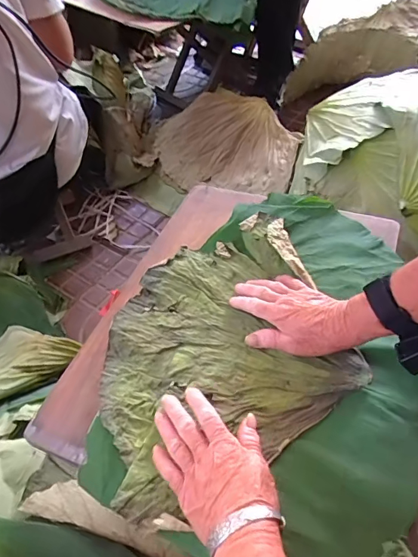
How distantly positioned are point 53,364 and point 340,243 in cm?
50.6

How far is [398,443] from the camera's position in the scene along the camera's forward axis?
0.435 metres

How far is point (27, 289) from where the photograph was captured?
0.844 meters

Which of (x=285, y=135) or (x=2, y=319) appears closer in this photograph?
(x=2, y=319)

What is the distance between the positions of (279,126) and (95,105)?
482mm

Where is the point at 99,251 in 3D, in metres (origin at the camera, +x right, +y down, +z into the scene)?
(-0.257, -0.065, 1.024)

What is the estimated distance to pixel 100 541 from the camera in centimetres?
51.1

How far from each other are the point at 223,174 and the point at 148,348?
686 mm

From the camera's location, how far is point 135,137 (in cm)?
113.5

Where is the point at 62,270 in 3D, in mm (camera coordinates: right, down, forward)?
(-331, -19, 986)

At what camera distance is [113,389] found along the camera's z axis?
0.471 m

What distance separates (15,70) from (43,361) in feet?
1.482

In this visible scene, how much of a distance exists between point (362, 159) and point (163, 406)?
26.05 inches

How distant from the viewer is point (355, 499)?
387 millimetres

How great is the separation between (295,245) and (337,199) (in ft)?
1.026

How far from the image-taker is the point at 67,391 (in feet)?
1.602

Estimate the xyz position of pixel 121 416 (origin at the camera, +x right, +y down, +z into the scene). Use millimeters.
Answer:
(-90, 142, 452)

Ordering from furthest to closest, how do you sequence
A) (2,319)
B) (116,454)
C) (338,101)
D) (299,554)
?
(338,101), (2,319), (116,454), (299,554)

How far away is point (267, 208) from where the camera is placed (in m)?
0.632

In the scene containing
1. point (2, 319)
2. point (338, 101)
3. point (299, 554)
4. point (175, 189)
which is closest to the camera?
point (299, 554)

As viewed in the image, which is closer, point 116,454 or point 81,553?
point 116,454

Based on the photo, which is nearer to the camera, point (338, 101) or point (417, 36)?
point (338, 101)

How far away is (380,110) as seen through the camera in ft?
2.897
